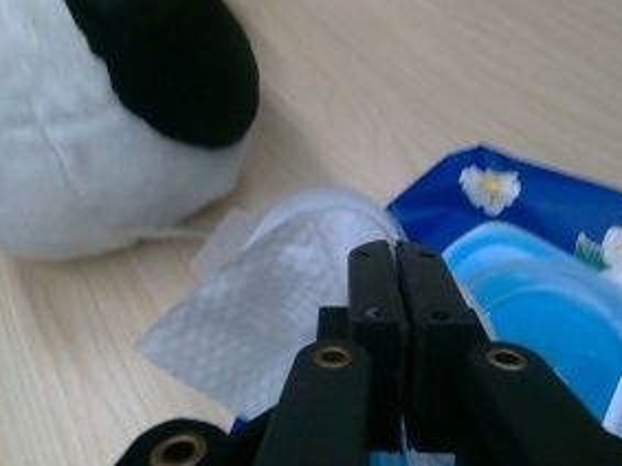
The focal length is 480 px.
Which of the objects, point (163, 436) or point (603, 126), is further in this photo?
point (603, 126)

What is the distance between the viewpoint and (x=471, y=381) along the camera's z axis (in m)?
0.066

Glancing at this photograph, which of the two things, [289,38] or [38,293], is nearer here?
[38,293]

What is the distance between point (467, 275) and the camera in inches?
6.57

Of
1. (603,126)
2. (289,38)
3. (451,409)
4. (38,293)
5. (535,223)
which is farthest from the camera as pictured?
(289,38)

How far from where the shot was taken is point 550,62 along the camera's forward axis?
0.296m

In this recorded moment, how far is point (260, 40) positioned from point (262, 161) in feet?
0.355

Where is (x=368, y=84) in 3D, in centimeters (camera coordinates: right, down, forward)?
(3.5, -9.1, 29.3)

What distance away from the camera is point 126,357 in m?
0.204

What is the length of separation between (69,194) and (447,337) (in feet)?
0.530

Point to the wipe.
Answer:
[260,300]

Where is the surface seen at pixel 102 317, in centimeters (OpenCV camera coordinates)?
(-9.1, 3.7, 21.5)

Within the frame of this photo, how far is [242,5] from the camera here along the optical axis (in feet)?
1.142

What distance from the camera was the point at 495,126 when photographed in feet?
0.877

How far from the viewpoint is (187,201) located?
215 millimetres

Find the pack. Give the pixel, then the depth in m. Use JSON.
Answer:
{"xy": [579, 278], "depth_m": 0.153}

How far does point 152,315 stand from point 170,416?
0.151 ft

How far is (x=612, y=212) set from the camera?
15.6 cm

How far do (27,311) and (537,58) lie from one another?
0.319m
